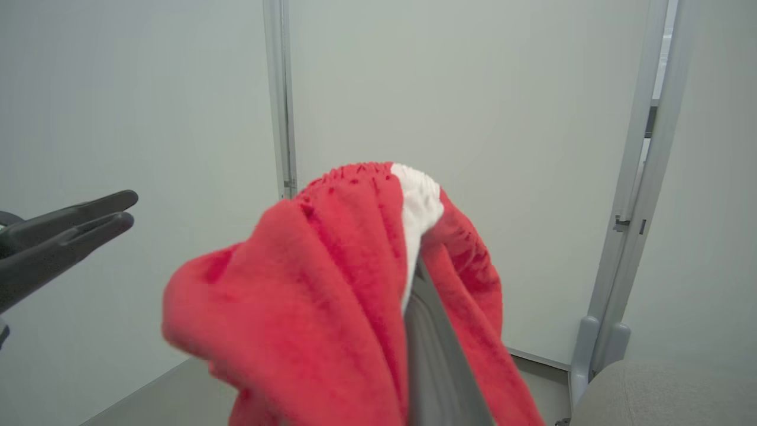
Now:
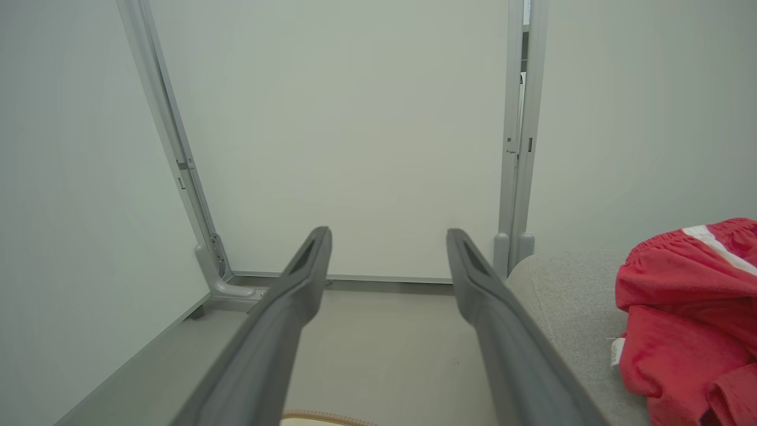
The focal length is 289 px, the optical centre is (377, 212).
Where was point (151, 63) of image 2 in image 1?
[279, 94]
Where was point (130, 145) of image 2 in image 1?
[249, 161]
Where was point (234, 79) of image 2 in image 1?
[343, 115]
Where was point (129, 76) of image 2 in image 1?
[260, 103]
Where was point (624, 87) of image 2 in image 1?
out of view
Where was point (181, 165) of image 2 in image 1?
[285, 183]
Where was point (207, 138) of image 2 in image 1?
[309, 162]
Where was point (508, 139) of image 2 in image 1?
[617, 217]
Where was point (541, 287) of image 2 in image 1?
[638, 406]
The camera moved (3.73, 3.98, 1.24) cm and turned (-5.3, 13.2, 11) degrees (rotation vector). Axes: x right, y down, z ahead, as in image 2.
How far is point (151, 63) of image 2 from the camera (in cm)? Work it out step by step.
Same point in image 1: (279, 94)
Lens distortion: too large to triangulate
Estimated depth ≈ 75.1 cm
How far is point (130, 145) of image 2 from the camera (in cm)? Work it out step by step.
Same point in image 1: (249, 161)
Lens distortion: too large to triangulate
Estimated depth ≈ 70.2 cm
